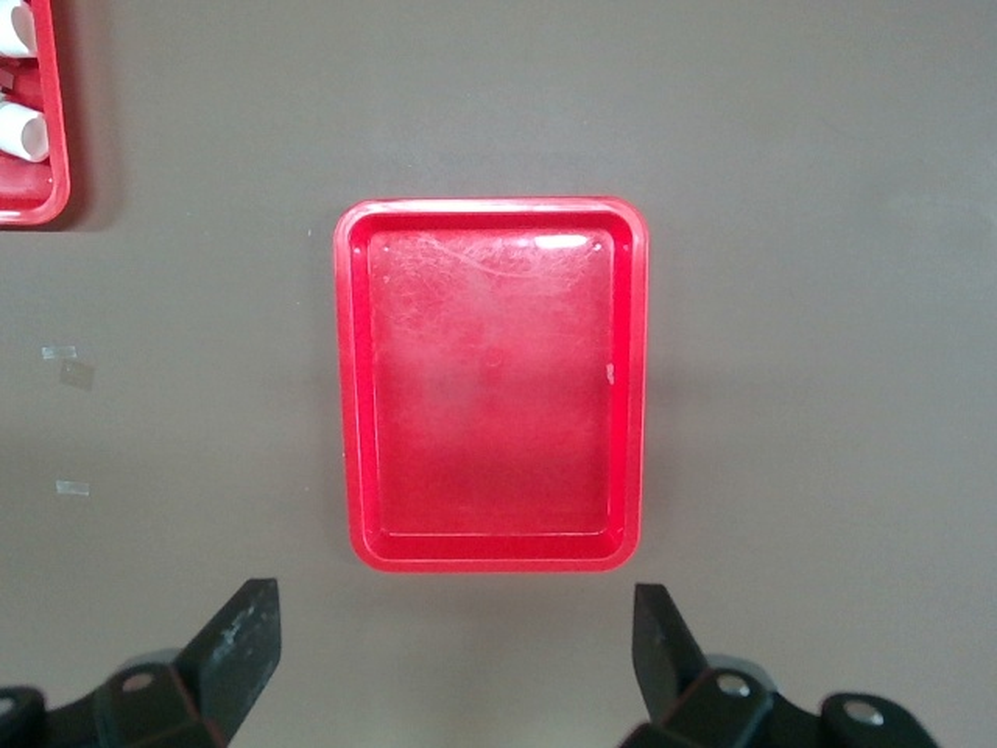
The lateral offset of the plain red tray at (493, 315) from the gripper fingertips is 0.006m right.
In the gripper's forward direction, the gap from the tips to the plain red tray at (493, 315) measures 0.395m.
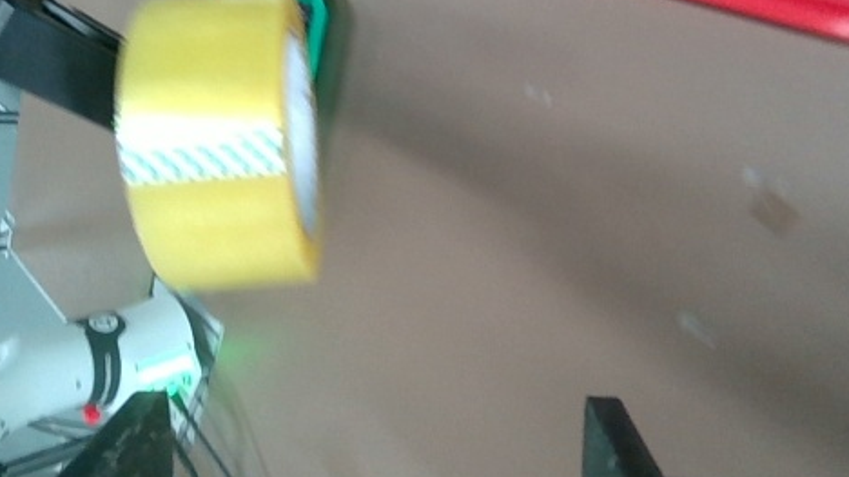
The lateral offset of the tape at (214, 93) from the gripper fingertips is 0.068m left.
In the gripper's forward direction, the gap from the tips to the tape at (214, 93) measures 0.104m.
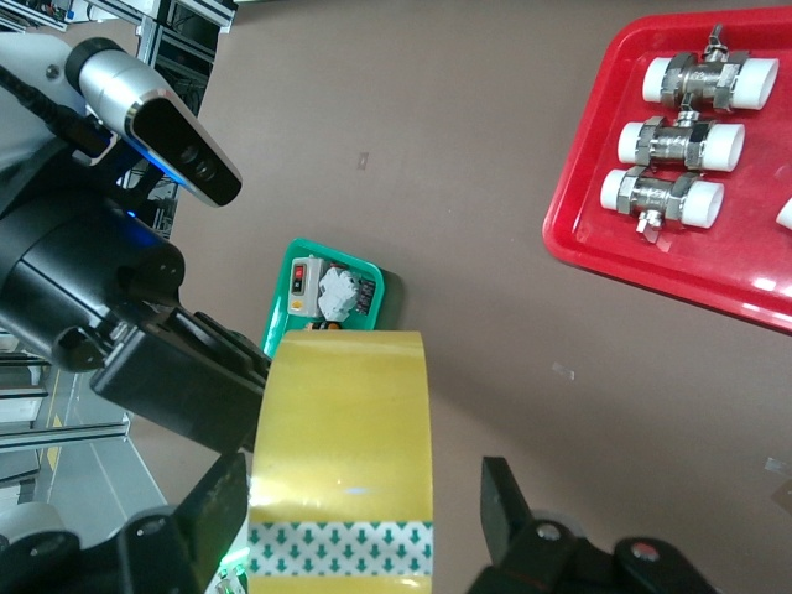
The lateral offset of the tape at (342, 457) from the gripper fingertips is 0.008m left.
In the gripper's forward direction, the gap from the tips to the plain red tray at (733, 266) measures 0.288m.
